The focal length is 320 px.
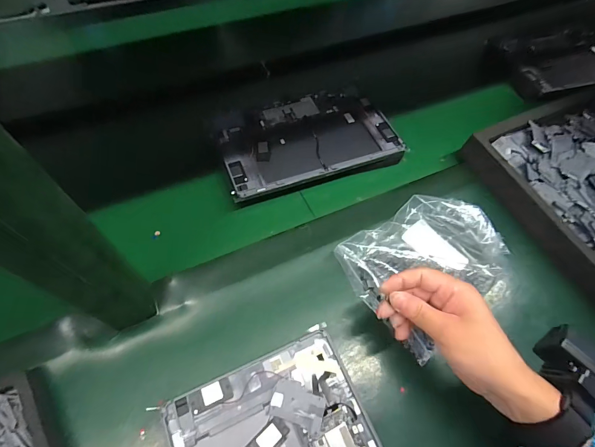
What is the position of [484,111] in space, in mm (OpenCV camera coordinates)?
(313, -187, 543)

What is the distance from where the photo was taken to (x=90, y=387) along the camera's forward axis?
31.2 cm

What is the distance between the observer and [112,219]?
1.282 feet

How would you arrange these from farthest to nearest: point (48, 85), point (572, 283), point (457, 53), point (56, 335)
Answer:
point (457, 53), point (48, 85), point (572, 283), point (56, 335)

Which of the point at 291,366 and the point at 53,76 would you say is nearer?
the point at 291,366

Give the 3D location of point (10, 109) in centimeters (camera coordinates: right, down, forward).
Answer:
(-50.4, -20.0, 57.2)

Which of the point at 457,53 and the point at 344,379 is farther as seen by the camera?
the point at 457,53

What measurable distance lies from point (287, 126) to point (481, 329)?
0.361 metres

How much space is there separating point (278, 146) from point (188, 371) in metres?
0.306

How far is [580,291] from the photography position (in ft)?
1.267

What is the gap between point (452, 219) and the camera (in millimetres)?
392

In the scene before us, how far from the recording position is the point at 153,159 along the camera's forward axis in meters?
0.888

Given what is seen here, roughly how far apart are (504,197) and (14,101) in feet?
2.679

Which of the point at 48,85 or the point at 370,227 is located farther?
the point at 48,85

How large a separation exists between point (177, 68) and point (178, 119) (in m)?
0.133

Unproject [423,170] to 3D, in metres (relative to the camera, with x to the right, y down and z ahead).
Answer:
(0.186, -0.078, 0.481)

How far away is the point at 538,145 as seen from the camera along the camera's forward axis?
0.453 metres

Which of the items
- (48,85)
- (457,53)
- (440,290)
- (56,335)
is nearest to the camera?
(440,290)

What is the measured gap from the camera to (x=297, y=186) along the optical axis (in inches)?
17.01

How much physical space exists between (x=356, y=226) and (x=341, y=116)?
0.623ft

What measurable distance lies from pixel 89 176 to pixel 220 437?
0.684 meters

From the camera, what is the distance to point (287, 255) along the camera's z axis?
39.5 centimetres

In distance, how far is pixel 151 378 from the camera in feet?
1.054
